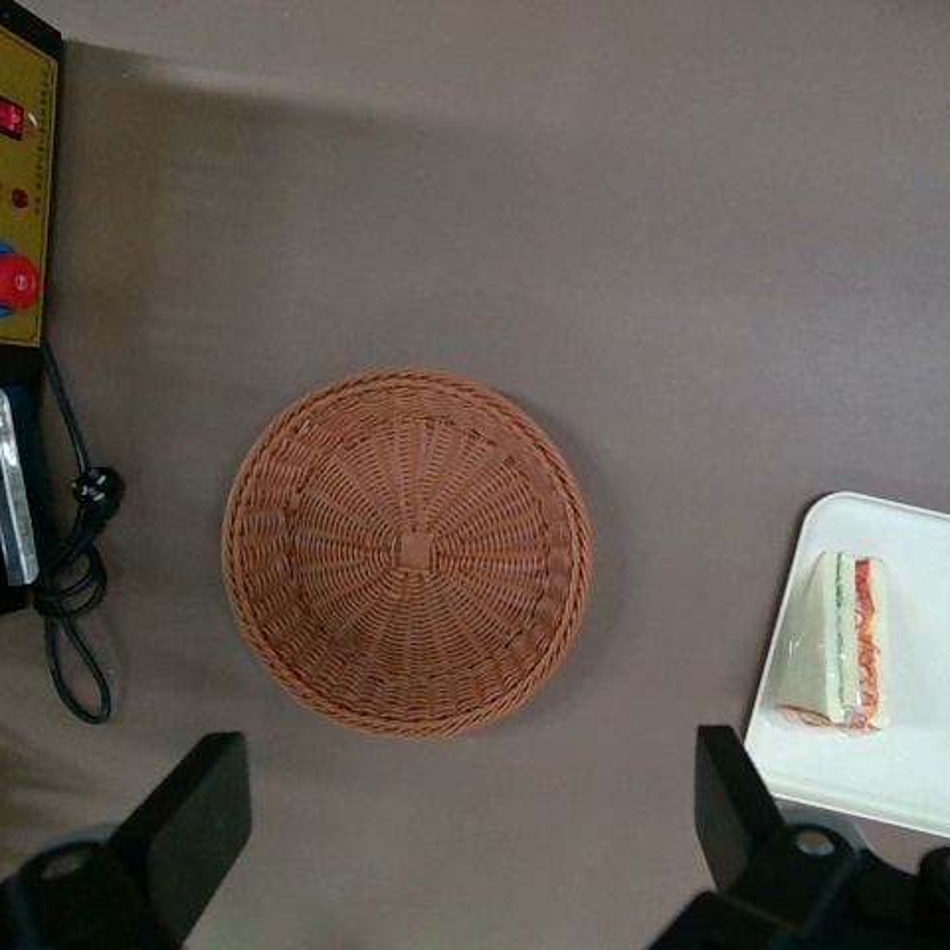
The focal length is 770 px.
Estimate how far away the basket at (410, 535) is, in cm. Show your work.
Actual span ~ 27.4 cm
Edges: (407, 369), (407, 737)
Span in the image = 737 - 369 = 368 px
Distance = focal length * actual span / span in the image = 770 * 27.4 / 368 = 57.3 cm
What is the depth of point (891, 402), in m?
0.577
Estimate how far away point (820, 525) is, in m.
0.595
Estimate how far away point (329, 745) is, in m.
0.637
